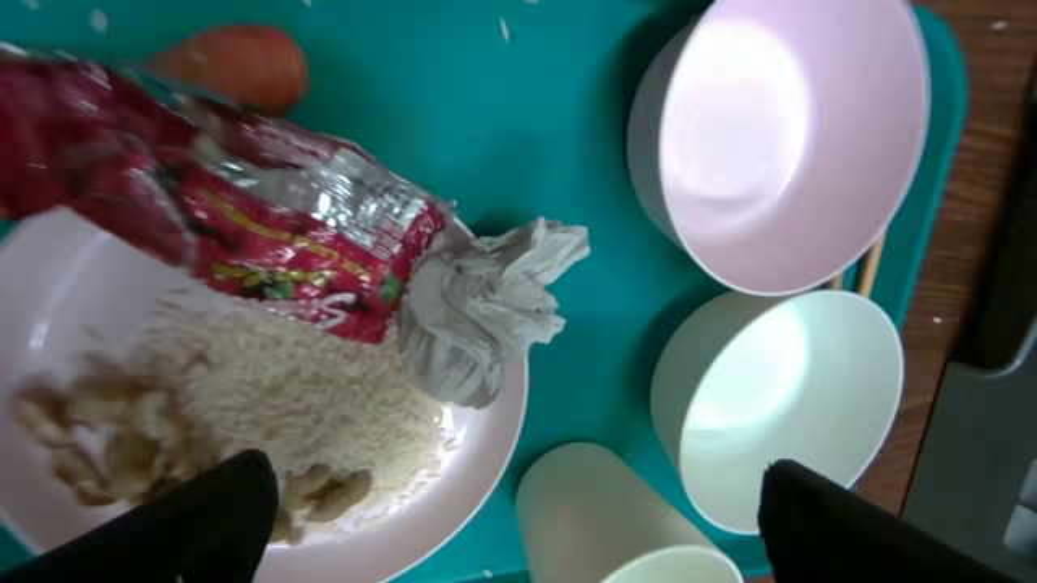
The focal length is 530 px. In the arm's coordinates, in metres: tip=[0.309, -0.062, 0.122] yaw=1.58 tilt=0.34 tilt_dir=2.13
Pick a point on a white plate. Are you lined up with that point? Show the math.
White plate: at (81, 284)
Going straight down, the gripper lands at: (446, 335)
Gap right in the image ≈ -0.113 m
Gap up in the image ≈ 0.013 m
Image right, in the arm's axes = (cos(yaw), sin(yaw)) = (cos(1.58), sin(1.58)) = (-0.009, 1.000)
Image up, in the arm's axes = (-sin(yaw), cos(yaw)) = (-1.000, -0.009)
Move = gap right * image right + gap up * image up = -0.113 * (-0.009, 1.000) + 0.013 * (-1.000, -0.009) = (-0.012, -0.113) m
Target = tip + move = (0.309, -0.062) + (-0.012, -0.113) = (0.297, -0.175) m
Distance to move = sqrt((-0.012)^2 + (-0.113)^2) = 0.114 m
Lined up (within 0.02 m)? 0.114 >= 0.02, so no
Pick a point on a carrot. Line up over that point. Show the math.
Carrot: at (238, 59)
Going straight down, the gripper lands at: (446, 335)
Gap right in the image ≈ -0.054 m
Gap up in the image ≈ 0.082 m
Image right, in the arm's axes = (cos(yaw), sin(yaw)) = (cos(1.58), sin(1.58)) = (-0.009, 1.000)
Image up, in the arm's axes = (-sin(yaw), cos(yaw)) = (-1.000, -0.009)
Move = gap right * image right + gap up * image up = -0.054 * (-0.009, 1.000) + 0.082 * (-1.000, -0.009) = (-0.082, -0.055) m
Target = tip + move = (0.309, -0.062) + (-0.082, -0.055) = (0.227, -0.117) m
Distance to move = sqrt((-0.082)^2 + (-0.055)^2) = 0.099 m
Lined up before moving (within 0.02 m)? 0.099 >= 0.02, so no
